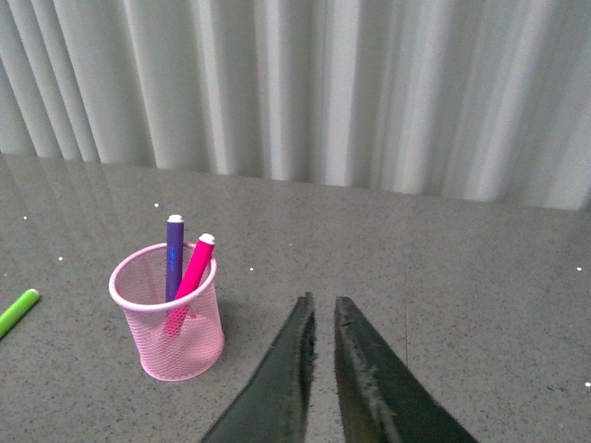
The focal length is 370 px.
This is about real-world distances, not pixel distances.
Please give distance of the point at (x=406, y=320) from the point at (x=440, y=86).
It comes to 38.2 centimetres.
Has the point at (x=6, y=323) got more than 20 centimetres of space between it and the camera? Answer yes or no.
yes
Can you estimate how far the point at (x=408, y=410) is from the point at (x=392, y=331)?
It comes to 33.7 centimetres.
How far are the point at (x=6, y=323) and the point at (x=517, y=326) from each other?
53.1 centimetres or so.
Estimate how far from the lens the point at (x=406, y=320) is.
The point at (x=406, y=320) sits about 39.3 centimetres away.
